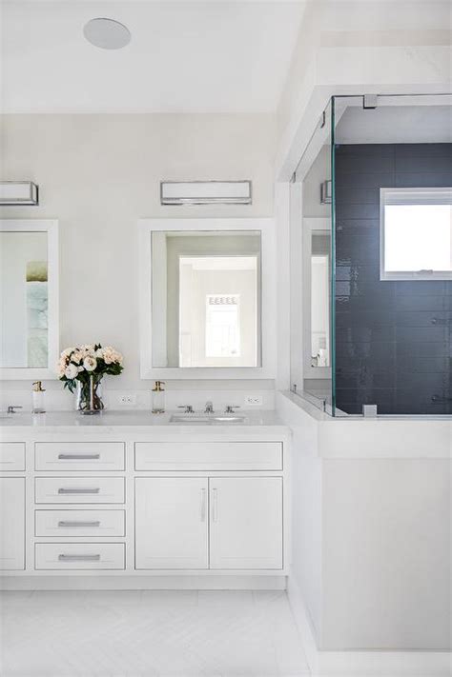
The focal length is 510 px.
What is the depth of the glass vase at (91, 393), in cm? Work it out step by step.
Edges: (90, 376), (90, 414)
Real span ~ 23.4 cm
Span in the image = 414 - 376 = 38 px
Depth = focal length * real span / span in the image = 510 * 23.4 / 38 = 314.1 cm
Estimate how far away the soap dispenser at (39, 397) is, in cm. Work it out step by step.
Edges: (38, 381), (38, 413)
Real span ~ 20.0 cm
Span in the image = 413 - 381 = 32 px
Depth = focal length * real span / span in the image = 510 * 20.0 / 32 = 318.8 cm
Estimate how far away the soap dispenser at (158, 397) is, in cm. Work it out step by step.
Edges: (158, 380), (158, 413)
Real span ~ 20.2 cm
Span in the image = 413 - 380 = 33 px
Depth = focal length * real span / span in the image = 510 * 20.2 / 33 = 312.2 cm
